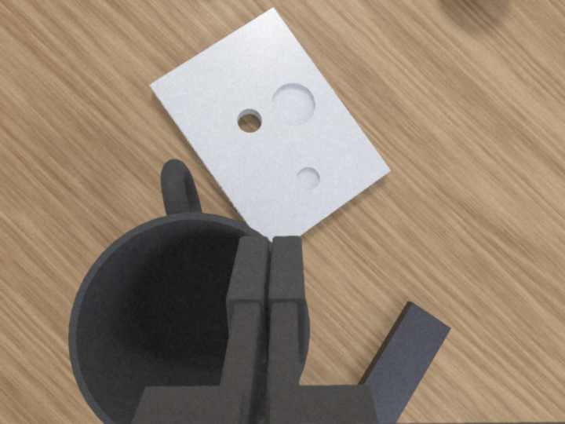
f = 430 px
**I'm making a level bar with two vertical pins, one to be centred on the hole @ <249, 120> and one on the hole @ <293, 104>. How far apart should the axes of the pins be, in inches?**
1.2 inches

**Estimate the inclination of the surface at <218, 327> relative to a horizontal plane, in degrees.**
0°

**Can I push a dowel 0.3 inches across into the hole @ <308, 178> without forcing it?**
Yes

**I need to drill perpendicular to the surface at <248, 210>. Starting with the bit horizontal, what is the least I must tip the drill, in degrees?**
90°

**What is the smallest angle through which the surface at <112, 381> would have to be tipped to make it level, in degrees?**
90°

